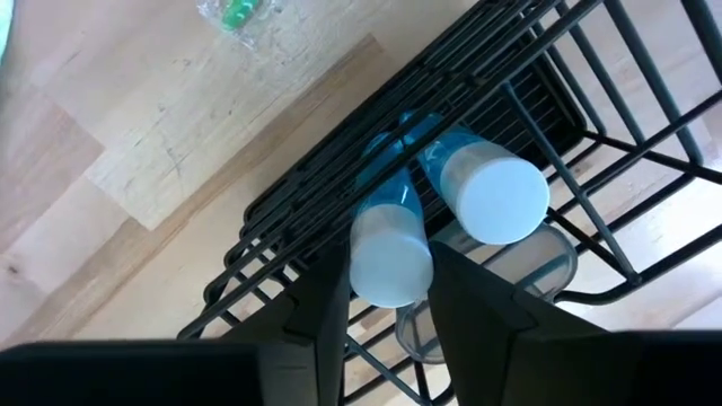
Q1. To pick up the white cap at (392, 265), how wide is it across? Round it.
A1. 0.02 m

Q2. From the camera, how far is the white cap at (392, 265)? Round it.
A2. 0.09 m

